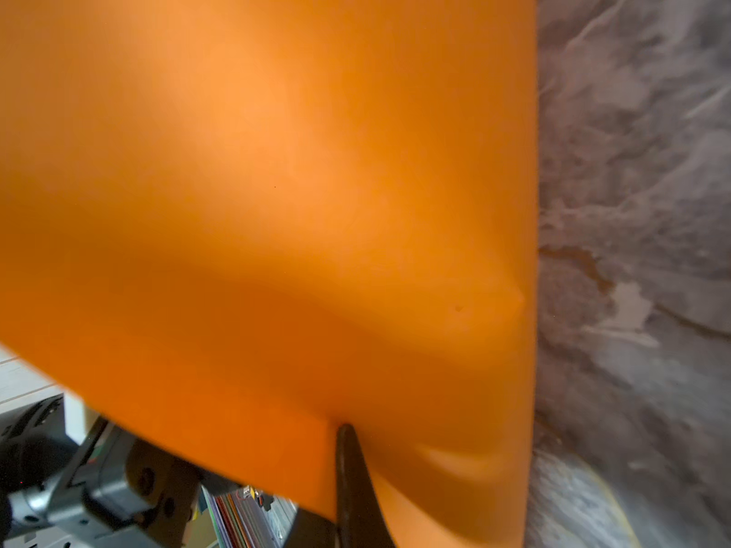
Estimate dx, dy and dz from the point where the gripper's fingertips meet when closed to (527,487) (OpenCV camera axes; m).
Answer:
(0.056, 0.011, 0.002)

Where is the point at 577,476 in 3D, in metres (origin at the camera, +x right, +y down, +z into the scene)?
(0.055, 0.050, 0.086)

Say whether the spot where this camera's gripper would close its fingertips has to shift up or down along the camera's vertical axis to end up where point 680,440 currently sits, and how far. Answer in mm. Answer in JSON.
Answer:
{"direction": "up", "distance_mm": 18}

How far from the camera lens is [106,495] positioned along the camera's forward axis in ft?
0.271

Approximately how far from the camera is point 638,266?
66mm

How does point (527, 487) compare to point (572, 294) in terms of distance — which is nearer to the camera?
point (572, 294)

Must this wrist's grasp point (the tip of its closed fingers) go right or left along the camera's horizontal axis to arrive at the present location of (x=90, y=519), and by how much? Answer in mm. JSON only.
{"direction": "left", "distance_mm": 70}

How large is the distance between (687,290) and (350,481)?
76mm

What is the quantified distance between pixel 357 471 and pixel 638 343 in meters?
0.067

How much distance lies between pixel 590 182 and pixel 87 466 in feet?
0.495

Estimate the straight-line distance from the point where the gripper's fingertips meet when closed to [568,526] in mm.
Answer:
66

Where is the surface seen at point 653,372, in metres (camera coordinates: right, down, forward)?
(0.059, 0.019, 0.069)

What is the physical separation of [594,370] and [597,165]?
4.3cm

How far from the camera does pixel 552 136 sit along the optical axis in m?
0.071

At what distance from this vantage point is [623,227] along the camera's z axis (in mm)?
66

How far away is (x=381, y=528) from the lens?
6.1 centimetres

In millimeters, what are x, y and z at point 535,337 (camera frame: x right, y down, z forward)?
(44, 16, 85)

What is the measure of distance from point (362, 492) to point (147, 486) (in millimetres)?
77

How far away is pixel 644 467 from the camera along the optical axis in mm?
74

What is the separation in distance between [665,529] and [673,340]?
4.2cm

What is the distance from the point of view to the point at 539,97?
0.232ft

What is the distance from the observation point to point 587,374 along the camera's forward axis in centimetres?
7.8

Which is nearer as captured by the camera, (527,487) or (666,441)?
(666,441)

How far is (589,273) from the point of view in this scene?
7.2cm

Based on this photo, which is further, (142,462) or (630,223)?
(142,462)
